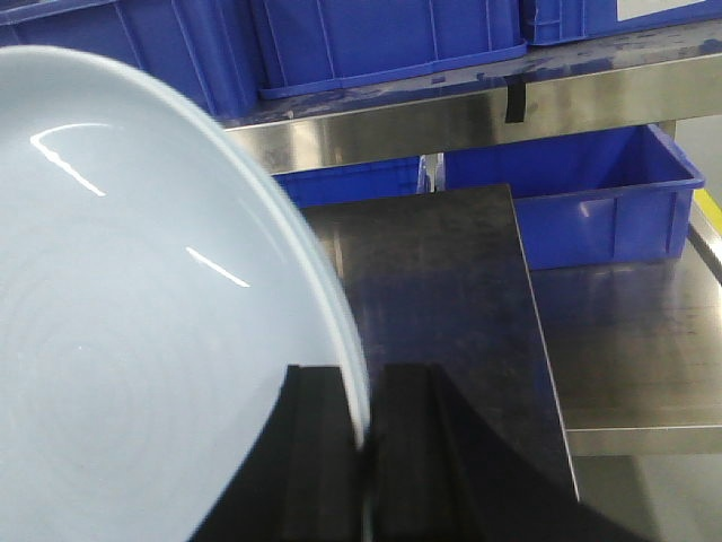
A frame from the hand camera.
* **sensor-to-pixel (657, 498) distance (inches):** 41.7
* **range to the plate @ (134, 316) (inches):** 6.4
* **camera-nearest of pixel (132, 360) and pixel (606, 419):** pixel (132, 360)
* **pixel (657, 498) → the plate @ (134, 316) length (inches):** 46.3
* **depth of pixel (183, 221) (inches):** 5.8
